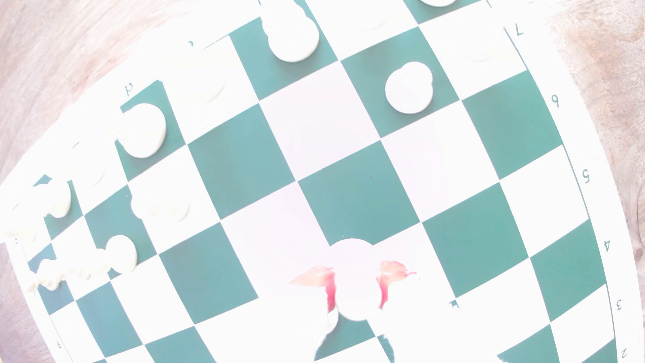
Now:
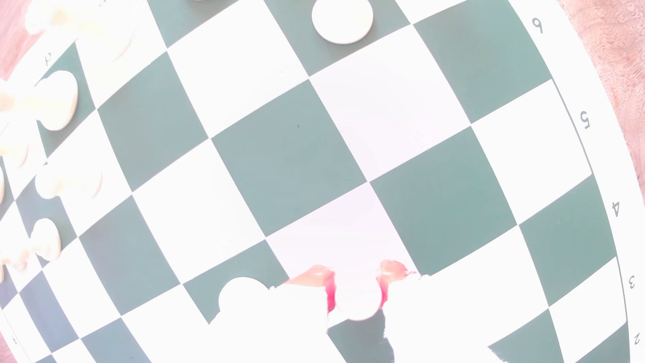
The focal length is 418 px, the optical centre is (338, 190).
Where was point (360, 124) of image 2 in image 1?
[418, 178]
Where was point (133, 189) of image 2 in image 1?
[221, 217]
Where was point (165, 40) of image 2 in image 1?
[257, 94]
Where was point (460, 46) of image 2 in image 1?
[495, 119]
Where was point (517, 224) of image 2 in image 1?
[528, 257]
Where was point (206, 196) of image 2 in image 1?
[290, 227]
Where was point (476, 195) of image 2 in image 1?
[500, 234]
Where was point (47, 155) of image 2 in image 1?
[129, 179]
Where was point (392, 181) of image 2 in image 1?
[439, 222]
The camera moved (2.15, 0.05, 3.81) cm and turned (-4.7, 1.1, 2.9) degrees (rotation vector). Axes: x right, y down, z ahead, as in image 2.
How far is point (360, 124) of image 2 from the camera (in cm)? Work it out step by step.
Match in image 1: (418, 178)
Lens distortion: small
With the camera's turn undone = (418, 178) rotated by (4.7, -1.1, -2.9) degrees = (409, 140)
Shift in x = 409 - 360 = 49 px
Pixels from centre = 409 - 338 = 71 px
Depth = (focal length * move right - pixels from centre * move ahead) / shift = (418 * 2.15 - 71 * 3.81) / 49 = (898.7 - 270.51) / 49 = 628.19 / 49 = 12.8 cm
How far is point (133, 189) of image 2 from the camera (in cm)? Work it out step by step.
Match in image 1: (221, 217)
Lens distortion: too large to triangulate
Depth ~ 13.4 cm
